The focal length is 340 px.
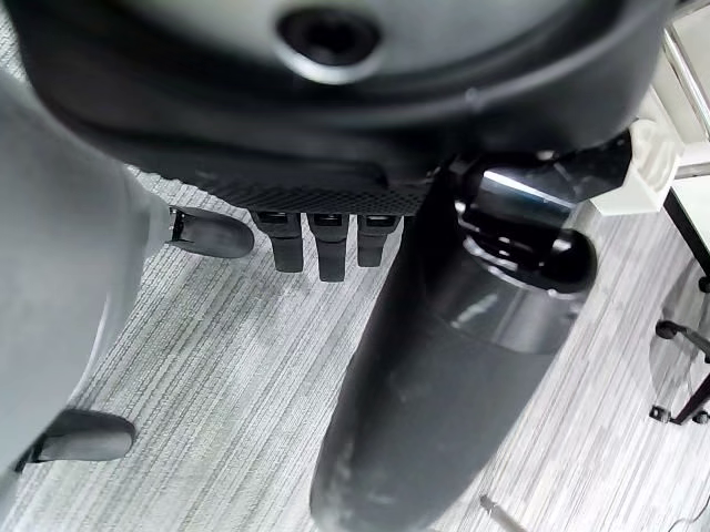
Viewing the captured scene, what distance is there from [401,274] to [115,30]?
5.4cm

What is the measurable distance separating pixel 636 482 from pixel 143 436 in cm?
150.3

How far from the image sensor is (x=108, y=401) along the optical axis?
1.714 ft

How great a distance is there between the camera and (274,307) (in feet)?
2.03

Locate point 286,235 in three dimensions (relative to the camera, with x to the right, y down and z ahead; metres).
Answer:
(-0.035, -0.018, 0.139)

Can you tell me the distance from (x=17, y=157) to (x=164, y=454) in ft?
1.84

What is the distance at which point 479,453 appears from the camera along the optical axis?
72mm

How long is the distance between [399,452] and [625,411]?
1.39 metres

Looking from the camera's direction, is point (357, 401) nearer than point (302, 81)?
No

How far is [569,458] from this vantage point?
1009mm

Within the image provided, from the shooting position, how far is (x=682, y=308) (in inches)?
47.28

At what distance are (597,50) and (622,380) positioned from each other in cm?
135.3

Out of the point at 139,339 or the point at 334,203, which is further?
the point at 139,339

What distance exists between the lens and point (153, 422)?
551 millimetres

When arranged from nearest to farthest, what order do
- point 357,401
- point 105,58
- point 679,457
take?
1. point 105,58
2. point 357,401
3. point 679,457

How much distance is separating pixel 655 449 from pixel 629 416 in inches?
9.31

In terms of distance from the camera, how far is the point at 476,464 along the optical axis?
2.95 inches

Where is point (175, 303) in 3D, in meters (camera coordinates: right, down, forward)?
(-0.317, 0.039, 0.551)

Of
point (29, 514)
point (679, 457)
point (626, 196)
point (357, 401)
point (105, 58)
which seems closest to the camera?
point (105, 58)

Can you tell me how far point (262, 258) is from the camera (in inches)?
23.72

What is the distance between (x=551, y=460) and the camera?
974mm

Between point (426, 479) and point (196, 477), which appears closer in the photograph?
point (426, 479)

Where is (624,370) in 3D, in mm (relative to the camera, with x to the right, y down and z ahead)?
(804, 293, 1095)
